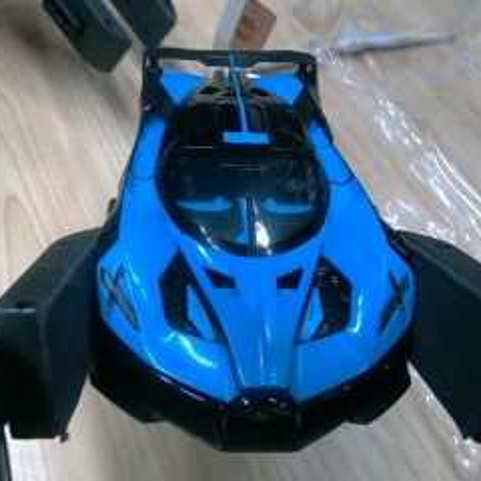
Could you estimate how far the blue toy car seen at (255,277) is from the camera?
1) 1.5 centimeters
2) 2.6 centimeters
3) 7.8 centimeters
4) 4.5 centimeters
3
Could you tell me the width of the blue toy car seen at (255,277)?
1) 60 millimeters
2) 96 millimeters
1
